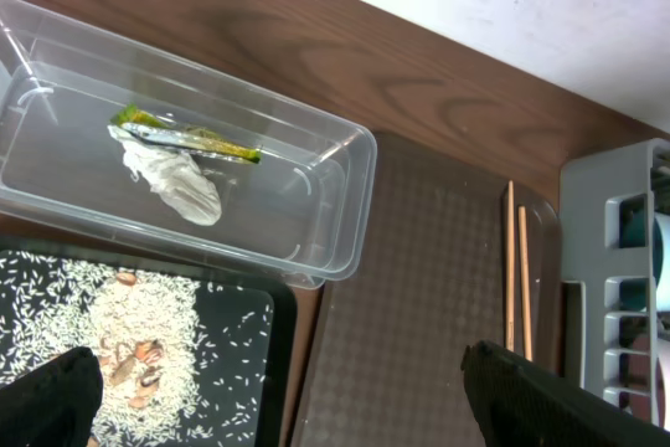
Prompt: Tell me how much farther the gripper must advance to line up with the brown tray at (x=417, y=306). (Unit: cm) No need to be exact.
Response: 28 cm.

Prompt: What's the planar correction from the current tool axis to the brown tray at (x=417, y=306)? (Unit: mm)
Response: 152 mm to the right, 202 mm down.

